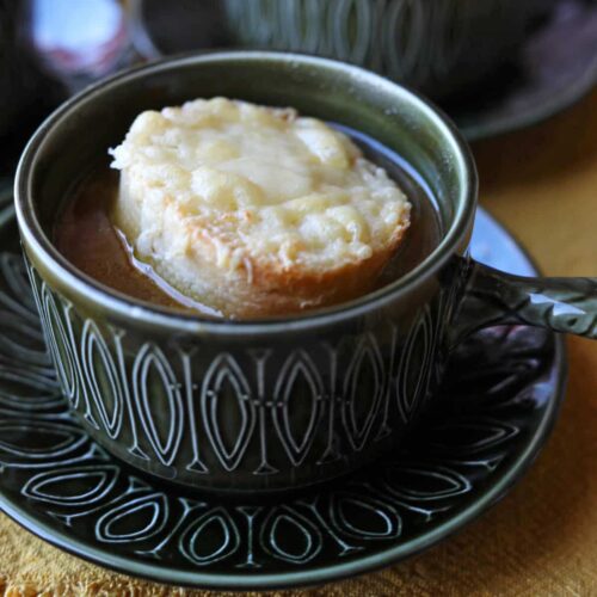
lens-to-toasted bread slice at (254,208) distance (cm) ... 35.8
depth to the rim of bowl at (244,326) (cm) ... 31.9
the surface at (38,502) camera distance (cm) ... 35.1
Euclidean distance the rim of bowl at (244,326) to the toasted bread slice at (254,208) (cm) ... 4.9
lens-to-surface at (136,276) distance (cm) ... 36.3
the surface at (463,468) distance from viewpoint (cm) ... 36.5
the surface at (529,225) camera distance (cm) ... 49.1
